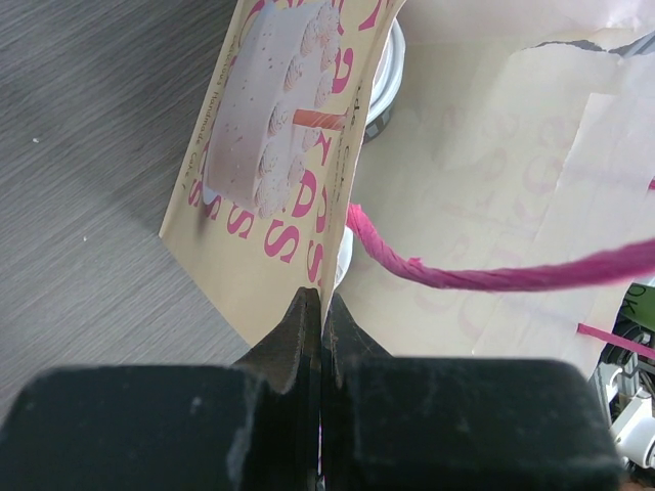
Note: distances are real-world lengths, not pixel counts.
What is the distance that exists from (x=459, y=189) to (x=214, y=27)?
0.216 metres

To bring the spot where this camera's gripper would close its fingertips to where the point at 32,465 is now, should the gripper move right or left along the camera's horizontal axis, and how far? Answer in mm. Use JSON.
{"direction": "left", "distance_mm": 18}

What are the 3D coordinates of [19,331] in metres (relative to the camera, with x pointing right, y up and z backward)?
(-0.225, -0.062, -0.290)

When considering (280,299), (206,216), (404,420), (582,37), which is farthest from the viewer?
(206,216)

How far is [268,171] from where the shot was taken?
7.60 inches

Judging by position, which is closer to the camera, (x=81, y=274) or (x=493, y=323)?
(x=493, y=323)

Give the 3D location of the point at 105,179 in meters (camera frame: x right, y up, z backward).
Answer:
(-0.162, 0.050, -0.290)

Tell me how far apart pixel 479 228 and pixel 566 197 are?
4.9 centimetres

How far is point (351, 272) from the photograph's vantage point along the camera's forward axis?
0.984 ft

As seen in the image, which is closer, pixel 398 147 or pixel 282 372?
pixel 282 372

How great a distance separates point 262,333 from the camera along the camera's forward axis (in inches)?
6.62

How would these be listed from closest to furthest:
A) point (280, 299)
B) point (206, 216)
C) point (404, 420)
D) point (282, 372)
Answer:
point (404, 420)
point (282, 372)
point (280, 299)
point (206, 216)

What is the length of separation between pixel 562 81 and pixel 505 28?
44 millimetres

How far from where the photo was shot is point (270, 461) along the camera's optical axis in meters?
0.045

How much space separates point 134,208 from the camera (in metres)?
0.306

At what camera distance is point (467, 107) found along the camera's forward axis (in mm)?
260

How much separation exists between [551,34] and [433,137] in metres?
0.089

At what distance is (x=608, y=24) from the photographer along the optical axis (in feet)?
0.618

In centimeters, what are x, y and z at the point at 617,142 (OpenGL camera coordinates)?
(14.6, 5.3, -20.0)

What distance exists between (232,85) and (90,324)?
0.214 m

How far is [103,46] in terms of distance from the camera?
0.880 ft

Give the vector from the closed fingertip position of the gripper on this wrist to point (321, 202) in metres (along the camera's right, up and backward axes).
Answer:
(0.001, 0.035, -0.003)

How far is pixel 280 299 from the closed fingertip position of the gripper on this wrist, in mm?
23

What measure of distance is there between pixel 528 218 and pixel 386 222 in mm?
98

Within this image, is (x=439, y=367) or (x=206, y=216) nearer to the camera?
(x=439, y=367)

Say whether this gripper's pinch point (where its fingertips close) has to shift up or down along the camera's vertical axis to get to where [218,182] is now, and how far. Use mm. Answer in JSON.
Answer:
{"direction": "up", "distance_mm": 58}

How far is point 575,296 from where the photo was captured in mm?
199
